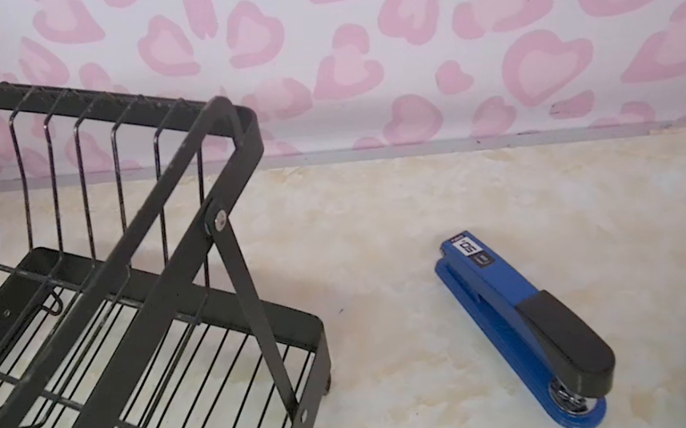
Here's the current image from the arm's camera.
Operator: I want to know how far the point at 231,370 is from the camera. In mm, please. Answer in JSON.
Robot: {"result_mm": 421}
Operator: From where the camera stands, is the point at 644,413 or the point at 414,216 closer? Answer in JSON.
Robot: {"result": "point at 644,413"}
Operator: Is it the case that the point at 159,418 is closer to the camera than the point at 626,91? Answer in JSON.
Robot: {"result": true}
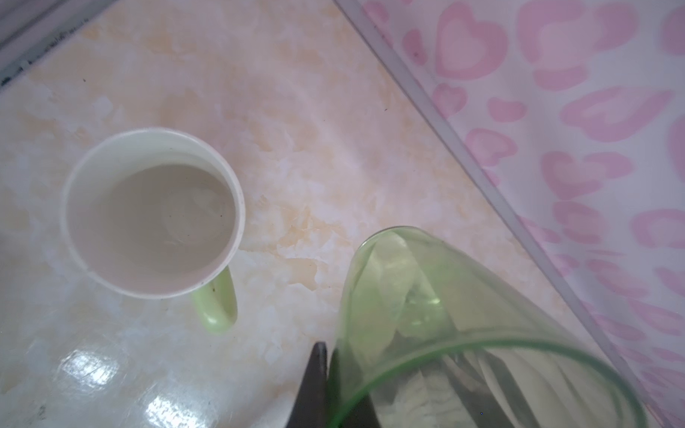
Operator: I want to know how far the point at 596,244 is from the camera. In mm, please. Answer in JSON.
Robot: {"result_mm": 337}
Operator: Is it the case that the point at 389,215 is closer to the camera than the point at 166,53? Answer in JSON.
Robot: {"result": false}
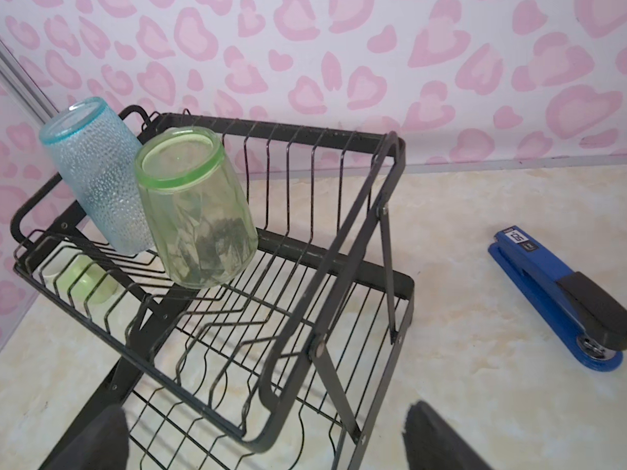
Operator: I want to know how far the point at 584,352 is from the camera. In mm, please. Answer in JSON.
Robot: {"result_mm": 375}
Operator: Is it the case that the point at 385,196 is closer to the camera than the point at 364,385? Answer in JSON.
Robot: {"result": true}
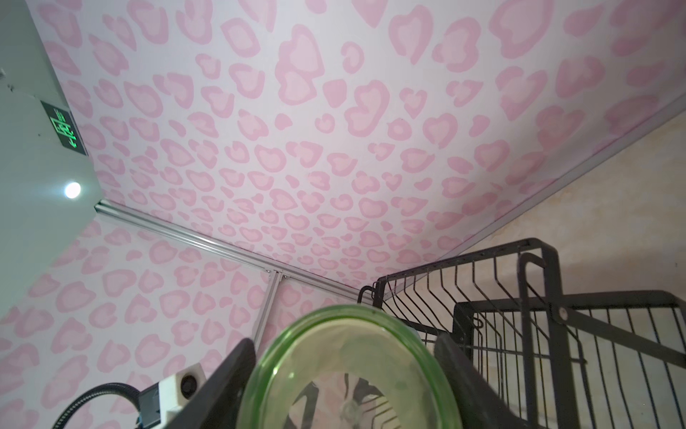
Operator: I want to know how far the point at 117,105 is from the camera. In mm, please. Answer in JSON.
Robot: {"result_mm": 500}
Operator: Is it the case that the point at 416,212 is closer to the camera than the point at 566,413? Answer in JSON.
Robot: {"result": false}
